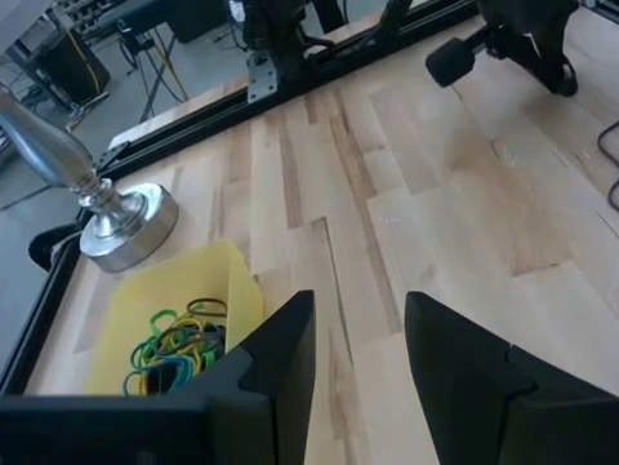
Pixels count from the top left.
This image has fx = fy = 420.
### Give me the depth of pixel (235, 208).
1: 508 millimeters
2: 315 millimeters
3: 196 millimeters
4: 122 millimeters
1

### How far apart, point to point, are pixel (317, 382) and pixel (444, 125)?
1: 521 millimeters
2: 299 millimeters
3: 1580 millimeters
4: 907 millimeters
2

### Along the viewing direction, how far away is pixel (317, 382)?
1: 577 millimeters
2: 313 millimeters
2

